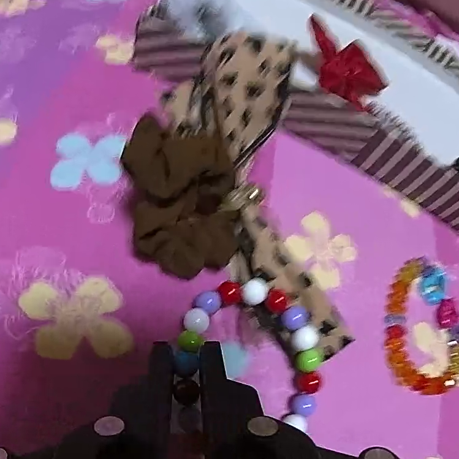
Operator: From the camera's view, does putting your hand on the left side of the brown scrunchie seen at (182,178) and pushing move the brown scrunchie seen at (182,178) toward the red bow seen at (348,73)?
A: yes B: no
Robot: A: yes
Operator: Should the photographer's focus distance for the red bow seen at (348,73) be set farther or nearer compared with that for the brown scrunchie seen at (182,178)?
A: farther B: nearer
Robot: A: farther
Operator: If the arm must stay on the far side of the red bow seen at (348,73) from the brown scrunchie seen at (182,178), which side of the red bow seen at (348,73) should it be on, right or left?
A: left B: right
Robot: B: right
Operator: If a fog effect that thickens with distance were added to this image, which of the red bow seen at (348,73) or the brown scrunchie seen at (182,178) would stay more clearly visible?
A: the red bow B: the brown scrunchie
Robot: B: the brown scrunchie
